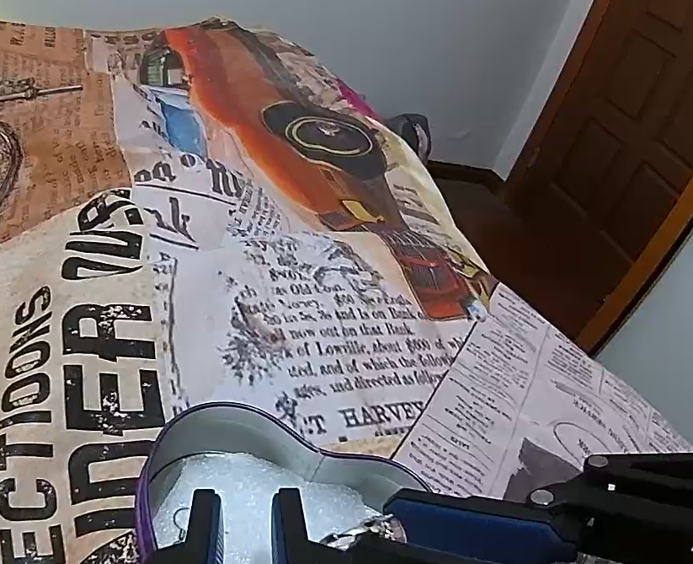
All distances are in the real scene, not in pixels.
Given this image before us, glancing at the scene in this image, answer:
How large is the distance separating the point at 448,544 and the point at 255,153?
48.6 cm

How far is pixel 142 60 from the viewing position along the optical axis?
62.0 cm

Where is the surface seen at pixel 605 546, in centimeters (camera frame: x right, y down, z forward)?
(7.9, 7.0, 12.2)

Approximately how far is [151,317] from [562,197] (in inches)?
80.54

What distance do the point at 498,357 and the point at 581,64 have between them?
6.506 ft

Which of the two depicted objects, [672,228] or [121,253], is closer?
[121,253]

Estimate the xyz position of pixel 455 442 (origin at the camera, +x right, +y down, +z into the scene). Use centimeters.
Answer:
(5.3, 7.3, 23.2)

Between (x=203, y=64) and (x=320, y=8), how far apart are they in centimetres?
93.1

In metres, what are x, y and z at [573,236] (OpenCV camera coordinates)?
(0.913, -0.211, 1.946)

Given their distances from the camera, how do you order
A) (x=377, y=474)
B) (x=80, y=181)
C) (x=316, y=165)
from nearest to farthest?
1. (x=377, y=474)
2. (x=80, y=181)
3. (x=316, y=165)

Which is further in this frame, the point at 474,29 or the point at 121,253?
the point at 474,29

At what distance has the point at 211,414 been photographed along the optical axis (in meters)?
0.163

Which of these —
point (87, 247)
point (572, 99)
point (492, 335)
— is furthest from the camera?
point (572, 99)

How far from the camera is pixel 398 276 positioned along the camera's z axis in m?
0.320

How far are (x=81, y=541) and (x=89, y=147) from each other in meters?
0.335

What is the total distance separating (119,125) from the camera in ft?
1.380

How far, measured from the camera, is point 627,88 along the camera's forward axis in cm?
166.1

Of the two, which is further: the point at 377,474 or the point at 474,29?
the point at 474,29

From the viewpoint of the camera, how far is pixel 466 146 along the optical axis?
2.109 m

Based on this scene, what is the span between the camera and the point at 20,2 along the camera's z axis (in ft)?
3.087

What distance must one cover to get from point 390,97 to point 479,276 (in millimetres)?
1530

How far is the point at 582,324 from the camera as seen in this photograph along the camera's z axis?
1.678 meters

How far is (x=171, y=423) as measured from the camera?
15.1 centimetres
